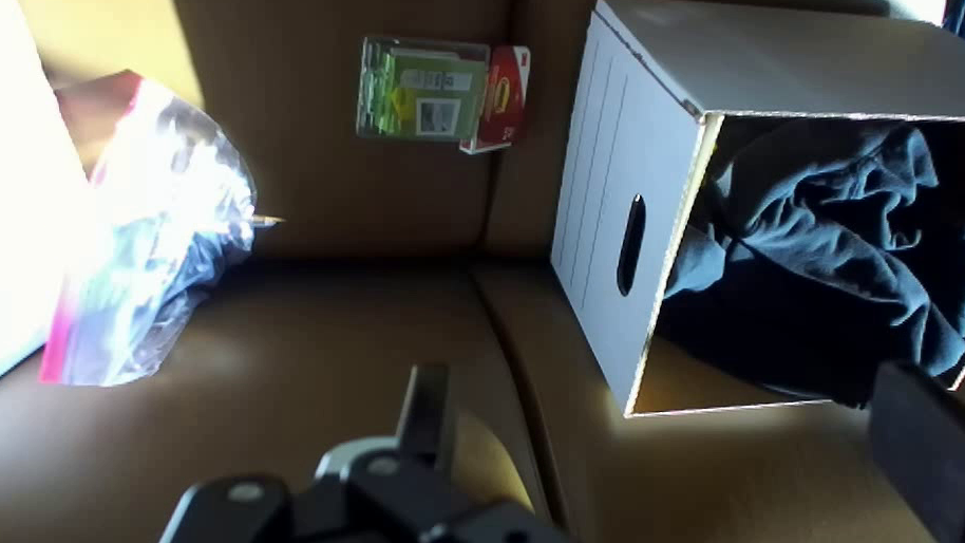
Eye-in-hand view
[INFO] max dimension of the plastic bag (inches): 10
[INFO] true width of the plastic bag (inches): 5
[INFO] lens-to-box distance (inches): 28
